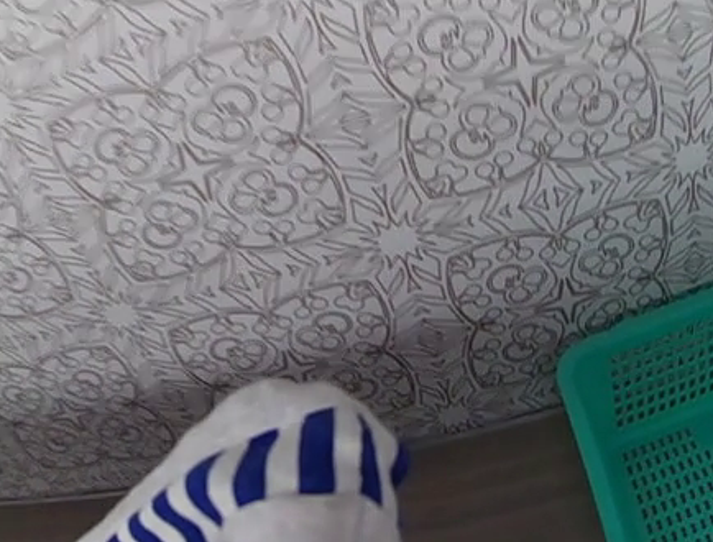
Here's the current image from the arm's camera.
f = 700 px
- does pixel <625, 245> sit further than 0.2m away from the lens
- yes
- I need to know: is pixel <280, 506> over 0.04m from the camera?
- yes
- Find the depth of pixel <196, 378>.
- 0.604m
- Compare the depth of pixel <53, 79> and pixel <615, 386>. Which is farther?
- pixel <615, 386>
